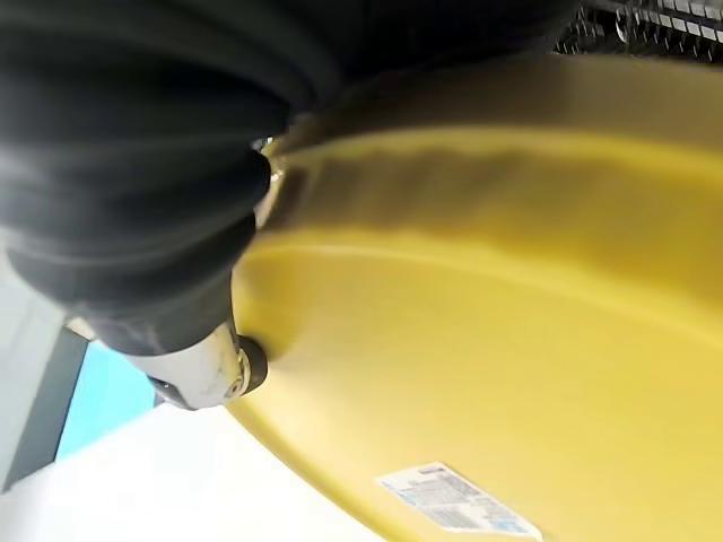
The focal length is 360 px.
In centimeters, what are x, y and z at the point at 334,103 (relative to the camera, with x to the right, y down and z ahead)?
(-0.2, -3.8, 7.2)

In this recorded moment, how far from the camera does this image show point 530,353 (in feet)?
0.229

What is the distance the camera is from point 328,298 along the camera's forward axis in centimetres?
9.0

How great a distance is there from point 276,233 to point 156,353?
0.125 feet

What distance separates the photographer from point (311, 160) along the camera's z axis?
77 mm

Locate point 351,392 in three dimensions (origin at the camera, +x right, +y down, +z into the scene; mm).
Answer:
(3, 34, 117)

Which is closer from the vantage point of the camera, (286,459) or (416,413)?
(416,413)

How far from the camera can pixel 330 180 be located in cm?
7.3

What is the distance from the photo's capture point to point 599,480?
91 millimetres

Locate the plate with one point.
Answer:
(487, 316)

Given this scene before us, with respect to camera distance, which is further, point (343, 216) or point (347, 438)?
point (347, 438)

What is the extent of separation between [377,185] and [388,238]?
0.036ft

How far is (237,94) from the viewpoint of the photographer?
0.054 m

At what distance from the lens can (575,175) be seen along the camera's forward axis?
0.166ft

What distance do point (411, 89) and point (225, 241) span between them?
0.046m

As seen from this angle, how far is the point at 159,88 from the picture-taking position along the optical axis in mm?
47

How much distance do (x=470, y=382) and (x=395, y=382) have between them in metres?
0.021
